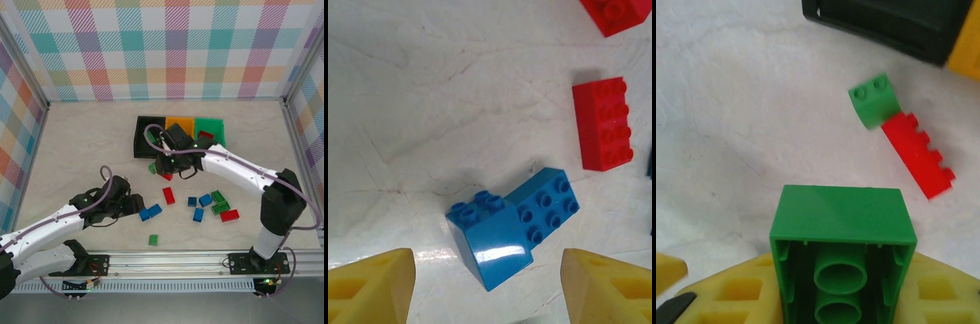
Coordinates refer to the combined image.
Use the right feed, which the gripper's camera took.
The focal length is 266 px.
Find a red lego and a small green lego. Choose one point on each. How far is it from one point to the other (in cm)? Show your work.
Red lego: pixel (919, 155), depth ≈ 18.6 cm
Small green lego: pixel (873, 101), depth ≈ 19.9 cm
Gap in the image plane ≈ 5.1 cm
Depth gap = 19.9 − 18.6 = 1.3 cm
Straight-line distance = √(gap in the image plane² + depth gap²) = √(5.1² + 1.3²) = 5.3 cm
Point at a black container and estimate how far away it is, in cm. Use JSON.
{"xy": [889, 23], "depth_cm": 18.3}
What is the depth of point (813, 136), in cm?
24.6
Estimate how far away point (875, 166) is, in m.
0.228
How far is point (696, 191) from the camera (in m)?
0.292
